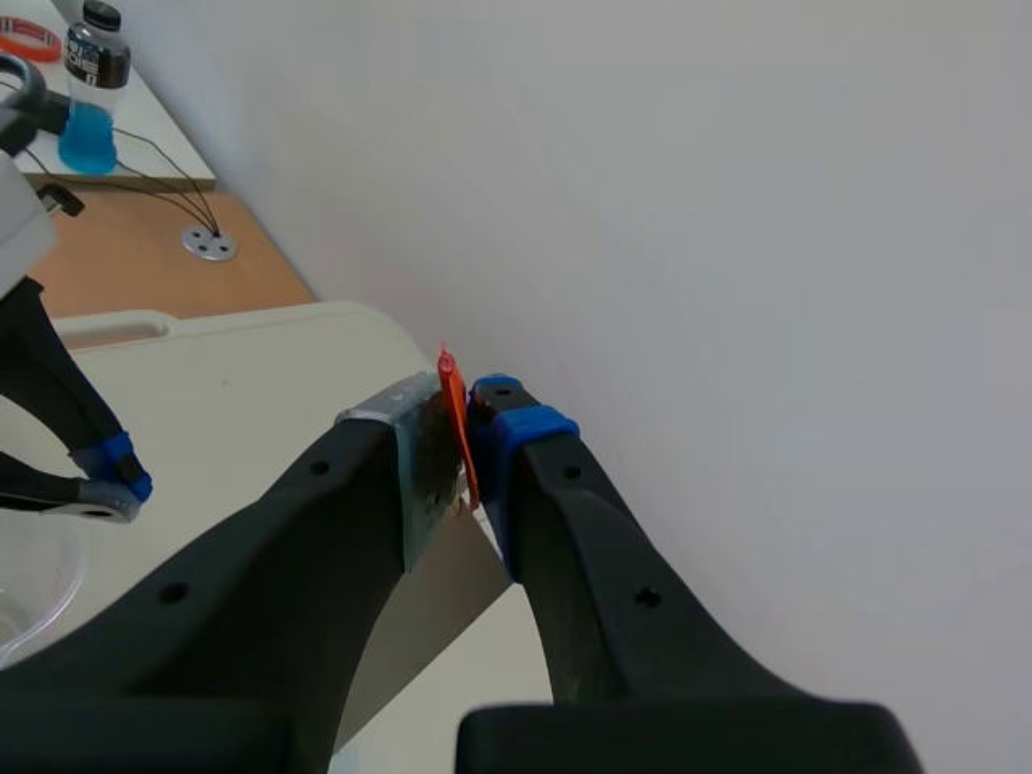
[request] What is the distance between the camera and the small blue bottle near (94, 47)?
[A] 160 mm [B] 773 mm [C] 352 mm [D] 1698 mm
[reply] [B] 773 mm
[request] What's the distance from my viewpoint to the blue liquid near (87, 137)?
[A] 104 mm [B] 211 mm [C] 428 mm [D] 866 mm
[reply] [D] 866 mm
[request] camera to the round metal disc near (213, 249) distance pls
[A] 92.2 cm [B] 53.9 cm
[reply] [A] 92.2 cm
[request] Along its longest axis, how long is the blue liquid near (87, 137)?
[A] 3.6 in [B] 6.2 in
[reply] [A] 3.6 in
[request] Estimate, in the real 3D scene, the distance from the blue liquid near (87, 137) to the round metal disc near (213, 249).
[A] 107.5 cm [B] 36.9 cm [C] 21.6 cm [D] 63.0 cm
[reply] [C] 21.6 cm
